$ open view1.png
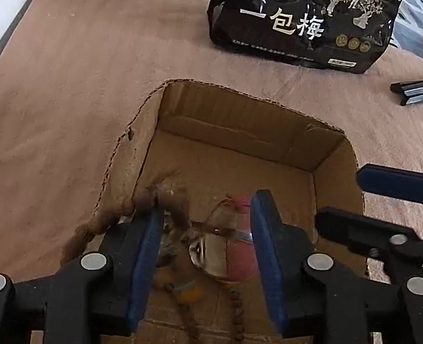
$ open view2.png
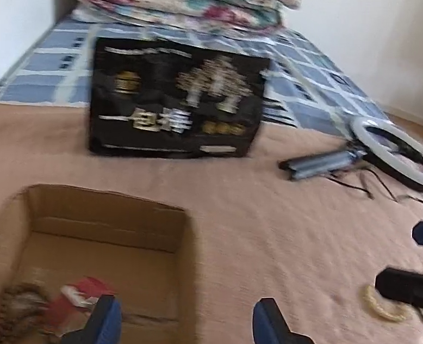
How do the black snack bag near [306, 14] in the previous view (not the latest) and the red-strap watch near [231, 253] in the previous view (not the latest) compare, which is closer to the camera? the red-strap watch
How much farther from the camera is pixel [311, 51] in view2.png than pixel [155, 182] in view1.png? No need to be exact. 98 centimetres
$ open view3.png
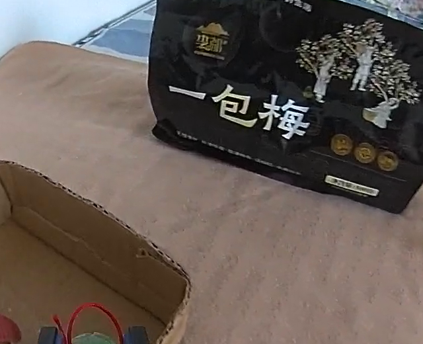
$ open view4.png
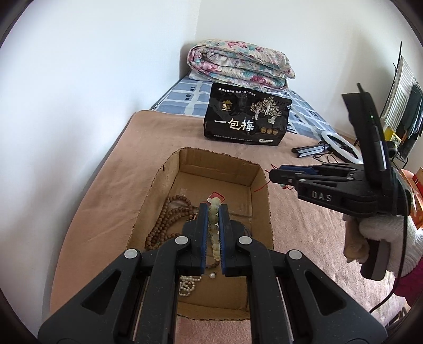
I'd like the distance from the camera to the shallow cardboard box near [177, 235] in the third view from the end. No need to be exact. 31 centimetres
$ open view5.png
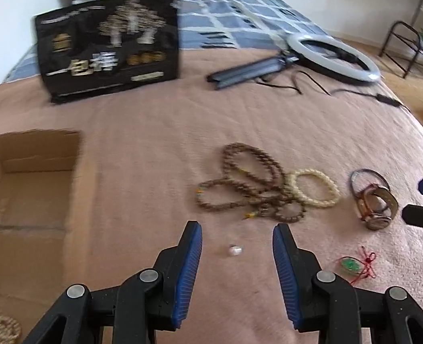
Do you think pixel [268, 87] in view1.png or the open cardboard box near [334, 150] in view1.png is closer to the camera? the open cardboard box near [334, 150] in view1.png
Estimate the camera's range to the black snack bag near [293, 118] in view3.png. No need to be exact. 31 centimetres
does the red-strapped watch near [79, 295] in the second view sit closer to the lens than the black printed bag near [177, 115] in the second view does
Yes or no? yes
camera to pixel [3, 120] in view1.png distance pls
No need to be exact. 25 centimetres
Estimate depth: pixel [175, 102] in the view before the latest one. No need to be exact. 64 centimetres
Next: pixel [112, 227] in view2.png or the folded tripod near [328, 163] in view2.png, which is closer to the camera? pixel [112, 227] in view2.png
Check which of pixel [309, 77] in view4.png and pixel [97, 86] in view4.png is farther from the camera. pixel [309, 77] in view4.png
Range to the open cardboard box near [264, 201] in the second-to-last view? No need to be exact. 25 centimetres
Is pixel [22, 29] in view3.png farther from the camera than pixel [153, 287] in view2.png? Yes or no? yes
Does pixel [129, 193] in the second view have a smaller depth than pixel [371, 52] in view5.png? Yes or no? yes
